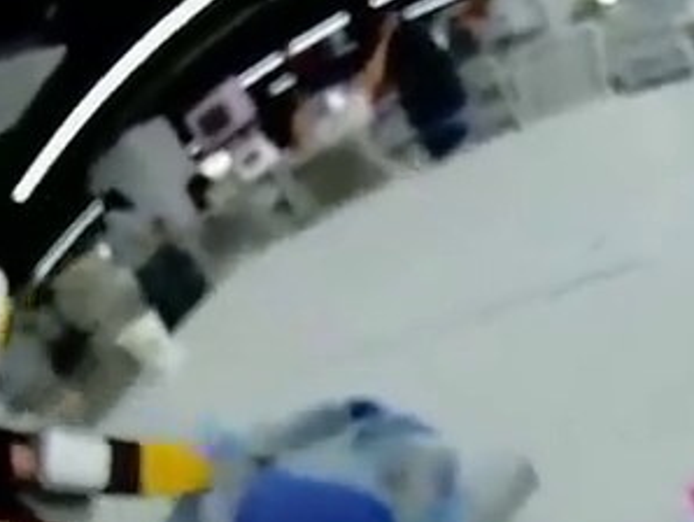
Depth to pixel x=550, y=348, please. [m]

About 0.248 metres.

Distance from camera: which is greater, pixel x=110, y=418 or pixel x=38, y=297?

Pixel x=38, y=297.

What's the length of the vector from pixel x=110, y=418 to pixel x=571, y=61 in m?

About 1.886 metres.

